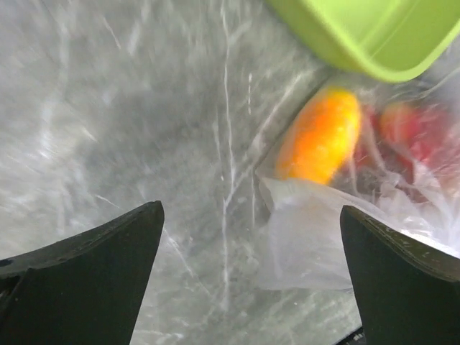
To get the green tray at (382, 39) onto the plastic bag at (400, 164), is the required image direction down or up? Answer: down
In the photo, do the fingertips sit to the right or to the left of the green tray at (382, 39)? Answer: left
Is moving the gripper left a move toward the plastic bag at (400, 164)? Write 1 for yes and 0 for no. Answer: 0
